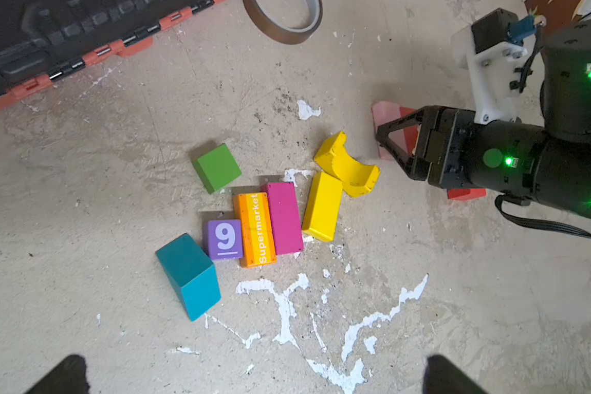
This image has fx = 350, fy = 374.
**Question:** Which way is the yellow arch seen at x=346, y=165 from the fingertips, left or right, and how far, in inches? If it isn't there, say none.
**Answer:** Right: 4 inches.

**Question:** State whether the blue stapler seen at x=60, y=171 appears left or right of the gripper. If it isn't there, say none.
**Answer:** none

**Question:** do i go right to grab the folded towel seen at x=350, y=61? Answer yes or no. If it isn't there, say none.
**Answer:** none

